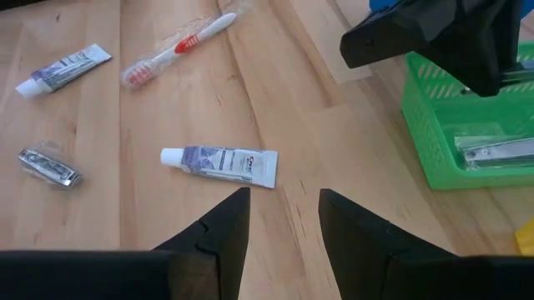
I need the length of the soft white toothpaste tube located at (x=245, y=166).
=> 10.2 centimeters.
Teleop here, how wide is the soft white toothpaste tube located at (x=245, y=166) so I can set the jaws?
=> 2.7 centimeters.
How far is the soft white toothpaste tube located at (x=245, y=166) from me, looking through this camera?
=> 23.5 centimeters.
